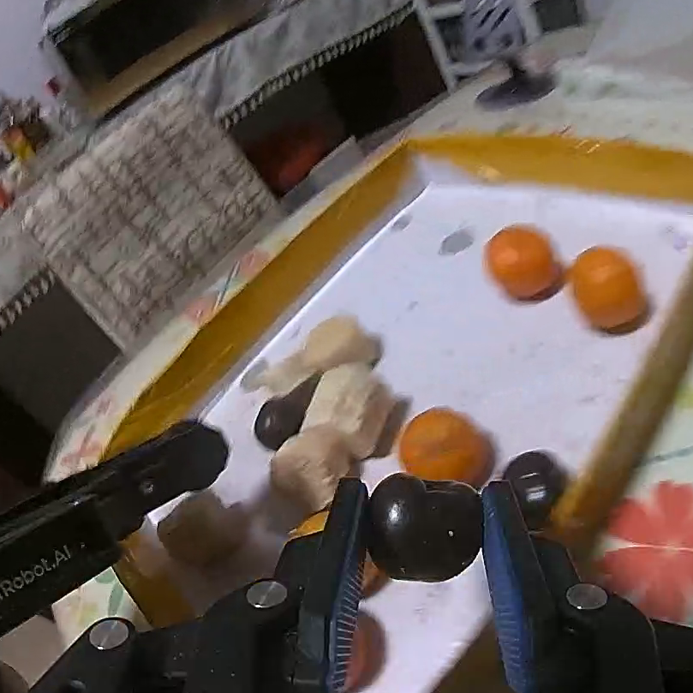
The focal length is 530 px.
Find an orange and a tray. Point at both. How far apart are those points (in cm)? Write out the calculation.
Orange: at (605, 279), depth ≈ 21.4 cm
Tray: at (385, 256), depth ≈ 34.3 cm
Offset in the image plane ≈ 10.7 cm
Depth offset = 34.3 - 21.4 = 12.9 cm
Straight-line distance = √(offset in the image plane² + depth offset²) = √(10.7² + 12.9²) = 16.8 cm
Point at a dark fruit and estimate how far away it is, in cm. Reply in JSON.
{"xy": [424, 526], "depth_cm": 10.9}
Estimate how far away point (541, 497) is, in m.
0.171
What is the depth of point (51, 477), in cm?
33.4
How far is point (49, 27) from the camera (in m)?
0.808
